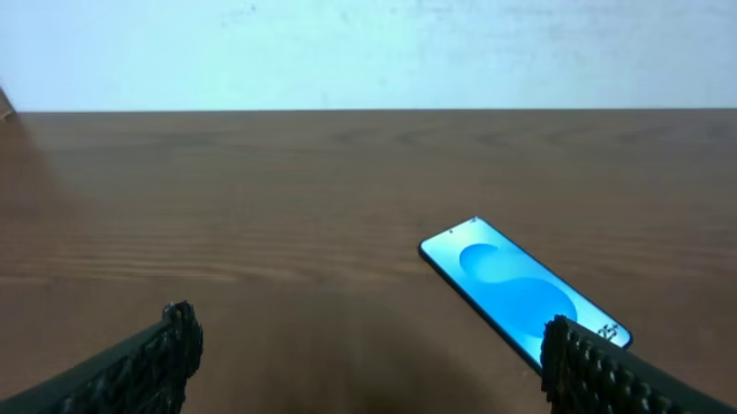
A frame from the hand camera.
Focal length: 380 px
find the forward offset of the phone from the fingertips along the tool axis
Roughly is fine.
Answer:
The approach-axis offset between the TCP and the phone is 156 millimetres.
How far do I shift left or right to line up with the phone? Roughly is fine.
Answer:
The left/right displacement of the phone relative to the tool tip is 110 millimetres right.
